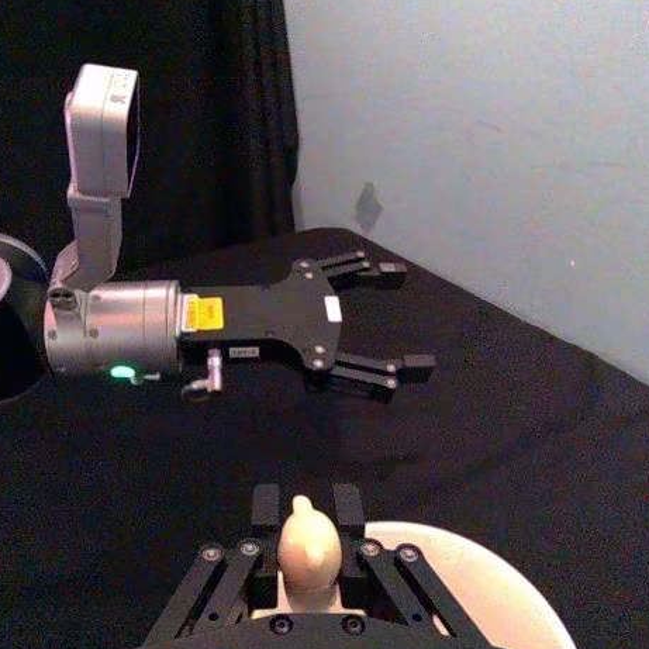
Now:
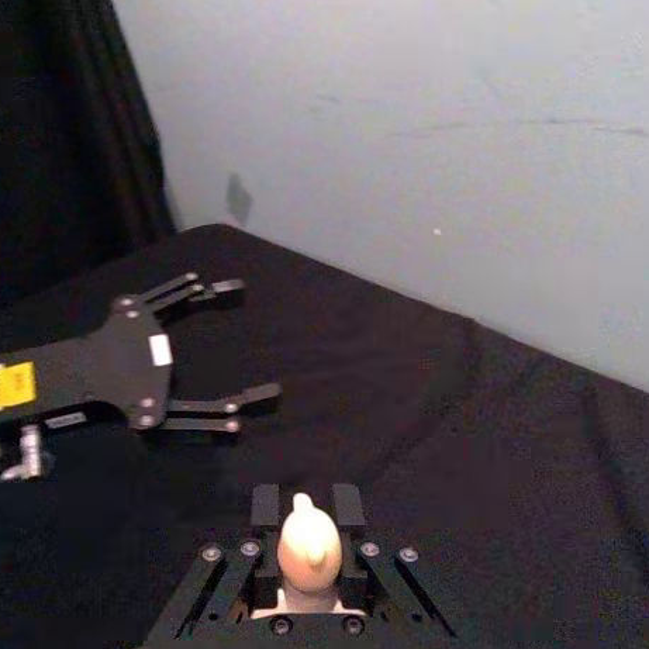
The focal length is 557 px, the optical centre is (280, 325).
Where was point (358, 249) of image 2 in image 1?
[483, 271]
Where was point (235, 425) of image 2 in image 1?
[394, 384]
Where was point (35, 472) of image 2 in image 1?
[218, 387]
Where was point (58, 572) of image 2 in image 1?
[190, 491]
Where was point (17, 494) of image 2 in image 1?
[153, 423]
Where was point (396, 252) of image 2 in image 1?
[523, 279]
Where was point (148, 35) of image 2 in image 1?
[314, 47]
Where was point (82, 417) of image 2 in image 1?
[257, 352]
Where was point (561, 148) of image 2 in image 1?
out of view
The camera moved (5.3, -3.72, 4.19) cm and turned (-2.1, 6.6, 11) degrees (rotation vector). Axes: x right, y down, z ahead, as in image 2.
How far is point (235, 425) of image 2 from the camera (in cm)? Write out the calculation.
Match in image 1: (394, 384)
Lens distortion: small
Without the rotation = (394, 384) rotated by (2.1, -6.6, -11) degrees = (336, 346)
Parallax in x = 336 - 235 = 101 px
Pixels from centre = 336 - 280 = 56 px
Depth = (focal length * move right - pixels from centre * move ahead) / parallax = (557 * 5.3 - 56 * 4.19) / 101 = (2952.1 - 234.64) / 101 = 2717.46 / 101 = 26.9 cm
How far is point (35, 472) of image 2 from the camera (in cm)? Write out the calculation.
Match in image 1: (218, 387)
Lens distortion: small
Without the rotation = (218, 387) rotated by (2.1, -6.6, -11) degrees = (164, 384)
Parallax in x = 164 - 35 = 129 px
Pixels from centre = 164 - 280 = -116 px
Depth = (focal length * move right - pixels from centre * move ahead) / parallax = (557 * 5.3 - (-116) * 4.19) / 129 = (2952.1 - (-486.04)) / 129 = 3438.14 / 129 = 26.7 cm
